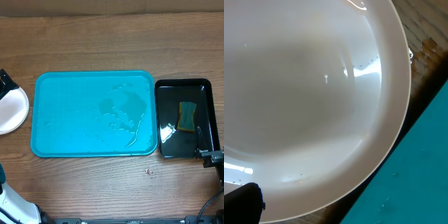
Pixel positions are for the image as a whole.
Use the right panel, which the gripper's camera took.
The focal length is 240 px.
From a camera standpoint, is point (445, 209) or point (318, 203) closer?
point (318, 203)

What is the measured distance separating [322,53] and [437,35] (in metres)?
0.10

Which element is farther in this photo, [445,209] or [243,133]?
[445,209]

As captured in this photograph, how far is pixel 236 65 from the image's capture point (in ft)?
0.55

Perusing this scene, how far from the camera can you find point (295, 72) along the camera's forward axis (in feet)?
0.57

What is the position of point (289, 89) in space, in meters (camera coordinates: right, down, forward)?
(-0.033, -0.016, 0.179)

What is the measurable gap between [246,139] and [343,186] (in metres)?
0.08

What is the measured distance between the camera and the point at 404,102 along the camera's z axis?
6.68 inches

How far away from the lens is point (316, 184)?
0.19 metres

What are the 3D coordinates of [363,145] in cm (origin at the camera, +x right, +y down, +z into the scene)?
(2.3, 2.7, 19.1)

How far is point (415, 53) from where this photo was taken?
18.5 cm

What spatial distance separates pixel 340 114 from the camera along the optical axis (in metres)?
0.19

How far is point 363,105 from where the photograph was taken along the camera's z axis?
0.613 feet

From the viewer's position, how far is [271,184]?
0.634 feet

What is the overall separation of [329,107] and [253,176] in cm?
7.8

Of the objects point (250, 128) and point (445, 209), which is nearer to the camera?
point (250, 128)

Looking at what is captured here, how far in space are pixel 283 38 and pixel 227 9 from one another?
3.6cm
